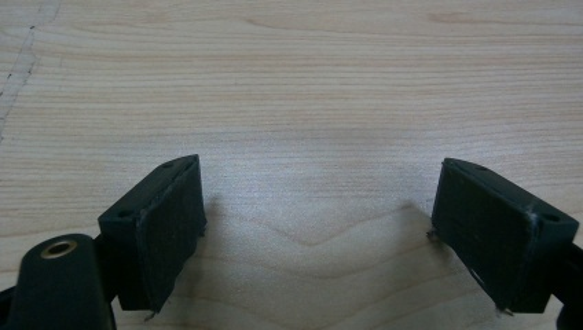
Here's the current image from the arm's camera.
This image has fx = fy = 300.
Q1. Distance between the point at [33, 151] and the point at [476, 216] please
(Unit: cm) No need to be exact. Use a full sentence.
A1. Between the point at [33, 151] and the point at [476, 216], the distance is 15 centimeters.

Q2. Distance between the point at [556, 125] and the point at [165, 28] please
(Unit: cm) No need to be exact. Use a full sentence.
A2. Between the point at [556, 125] and the point at [165, 28], the distance is 18 centimeters.

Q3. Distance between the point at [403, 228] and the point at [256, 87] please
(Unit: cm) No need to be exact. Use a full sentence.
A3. Between the point at [403, 228] and the point at [256, 87], the distance is 8 centimeters.

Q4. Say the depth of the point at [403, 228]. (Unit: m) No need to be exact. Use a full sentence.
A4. Looking through the camera, the point at [403, 228] is about 0.10 meters away.

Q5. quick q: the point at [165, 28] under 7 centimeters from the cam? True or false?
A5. false

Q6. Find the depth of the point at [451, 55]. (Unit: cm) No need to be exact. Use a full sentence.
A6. In this image, the depth of the point at [451, 55] is roughly 14 centimeters.

